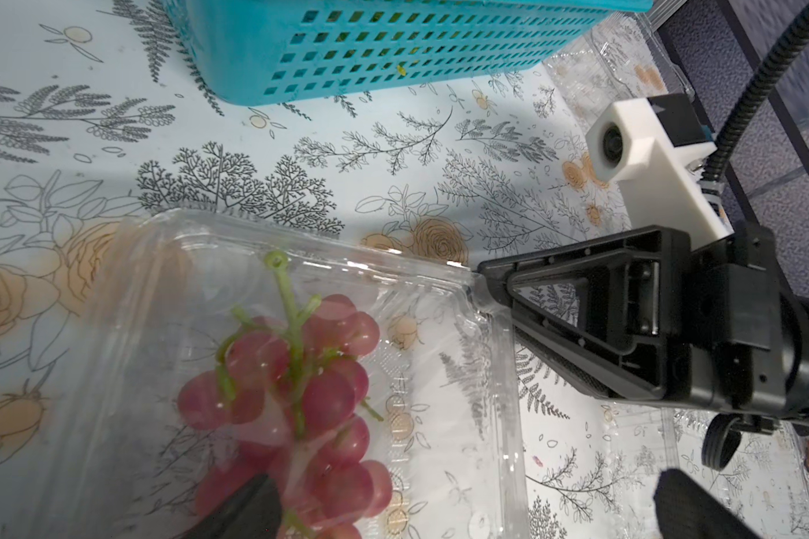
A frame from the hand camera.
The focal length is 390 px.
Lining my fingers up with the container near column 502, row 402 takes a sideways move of 24 mm right.
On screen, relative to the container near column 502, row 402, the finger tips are lower.
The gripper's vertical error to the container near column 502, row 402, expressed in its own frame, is 80 mm down.
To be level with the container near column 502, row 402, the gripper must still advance 106 mm.
